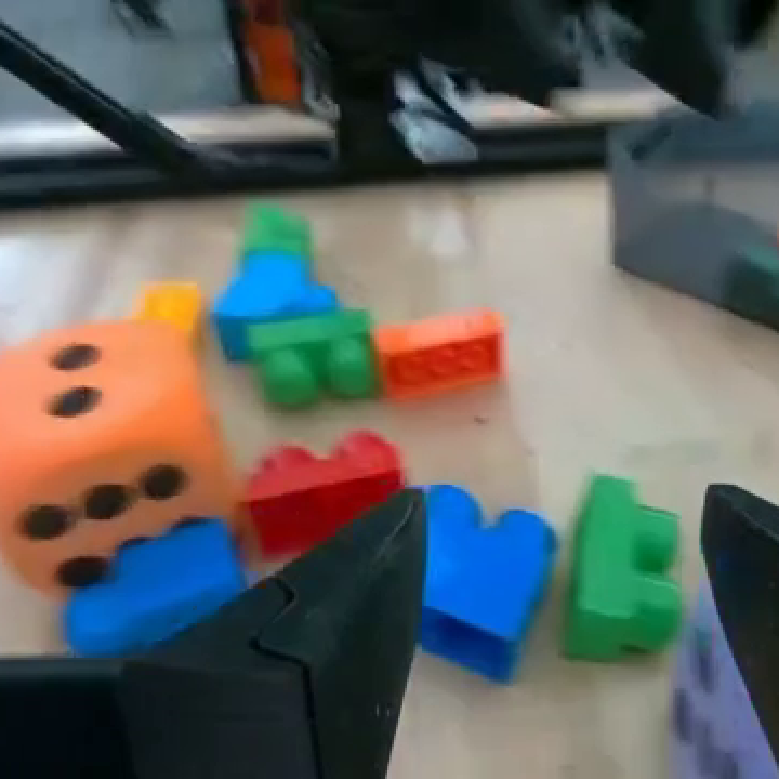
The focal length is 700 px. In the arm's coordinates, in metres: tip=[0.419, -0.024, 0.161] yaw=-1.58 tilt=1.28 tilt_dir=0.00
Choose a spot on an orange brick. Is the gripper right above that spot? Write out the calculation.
Orange brick: pixel (440, 353)
Spot straight below the gripper: below the picture
Error right in the picture ≈ -0.041 m
Error up in the picture ≈ 0.219 m
Picture right, in the arm's axes = (cos(yaw), sin(yaw)) = (cos(-1.58), sin(-1.58)) = (-0.009, -1.000)
Picture up, in the arm's axes = (-sin(yaw), cos(yaw)) = (1.000, -0.009)
Move = error right × picture right + error up × picture up = -0.041 × (-0.009, -1.000) + 0.219 × (1.000, -0.009) = (0.219, 0.039) m
New position = tip + move = (0.419, -0.024) + (0.219, 0.039) = (0.638, 0.015) m
Length of the move = √(0.219² + 0.039²) = 0.222 m
Lined up (within 0.02 m)? 0.222 ≥ 0.02, so no
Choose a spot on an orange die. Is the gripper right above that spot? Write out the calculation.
Orange die: pixel (89, 442)
Spot straight below the gripper: below the picture
Error right in the picture ≈ -0.146 m
Error up in the picture ≈ 0.097 m
Picture right, in the arm's axes = (cos(yaw), sin(yaw)) = (cos(-1.58), sin(-1.58)) = (-0.009, -1.000)
Picture up, in the arm's axes = (-sin(yaw), cos(yaw)) = (1.000, -0.009)
Move = error right × picture right + error up × picture up = -0.146 × (-0.009, -1.000) + 0.097 × (1.000, -0.009) = (0.098, 0.145) m
New position = tip + move = (0.419, -0.024) + (0.098, 0.145) = (0.517, 0.121) m
Length of the move = √(0.098² + 0.145²) = 0.175 m
Lined up (within 0.02 m)? 0.175 ≥ 0.02, so no
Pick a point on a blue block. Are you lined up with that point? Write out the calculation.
Blue block: pixel (487, 561)
Spot straight below the gripper: below the picture
Error right in the picture ≈ -0.016 m
Error up in the picture ≈ 0.089 m
Picture right, in the arm's axes = (cos(yaw), sin(yaw)) = (cos(-1.58), sin(-1.58)) = (-0.009, -1.000)
Picture up, in the arm's axes = (-sin(yaw), cos(yaw)) = (1.000, -0.009)
Move = error right × picture right + error up × picture up = -0.016 × (-0.009, -1.000) + 0.089 × (1.000, -0.009) = (0.089, 0.015) m
New position = tip + move = (0.419, -0.024) + (0.089, 0.015) = (0.508, -0.009) m
Length of the move = √(0.089² + 0.015²) = 0.090 m
Lined up (within 0.02 m)? 0.090 ≥ 0.02, so no
